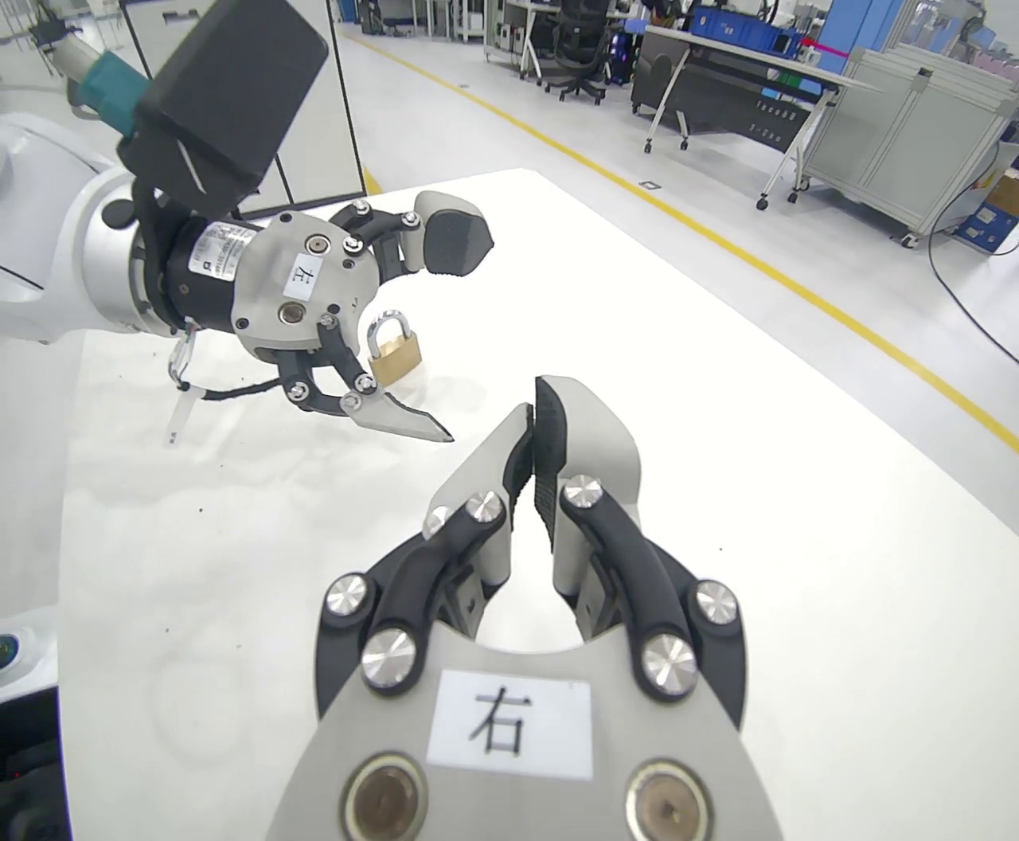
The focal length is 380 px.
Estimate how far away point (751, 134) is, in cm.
241.3
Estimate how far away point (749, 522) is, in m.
0.25
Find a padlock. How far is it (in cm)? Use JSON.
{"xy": [398, 357], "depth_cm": 31.0}
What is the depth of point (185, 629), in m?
0.20
